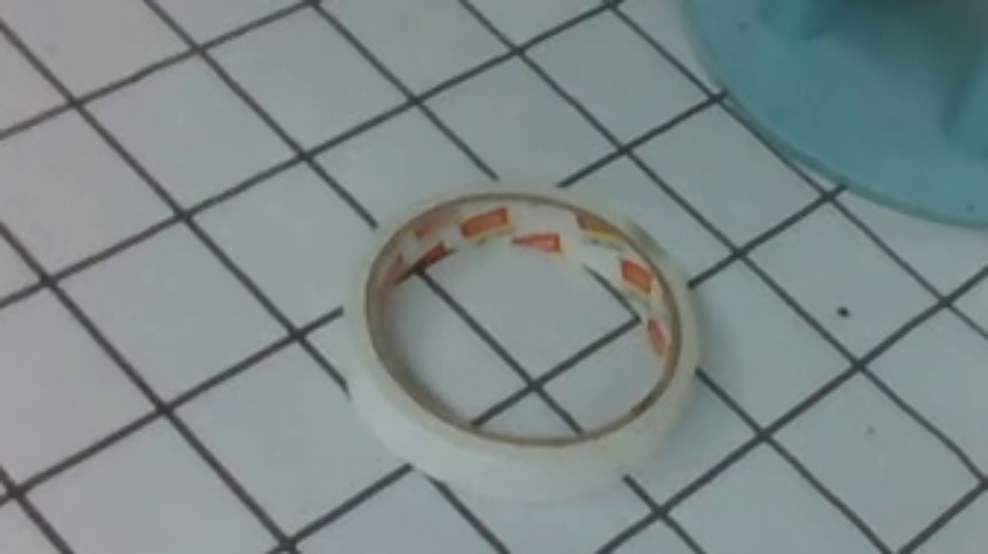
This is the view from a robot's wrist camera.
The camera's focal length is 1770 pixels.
Question: I'm curious how wide the tape roll is. In cm, please. A rough figure will do. Answer in a sentence.
Answer: To grasp the tape roll, the gripper must open about 9 cm.

Question: Give me the range from the camera to the tape roll. In cm, please. A rough figure will do. Answer in a sentence.
Answer: The estimated depth of the tape roll from the camera is 48 cm.

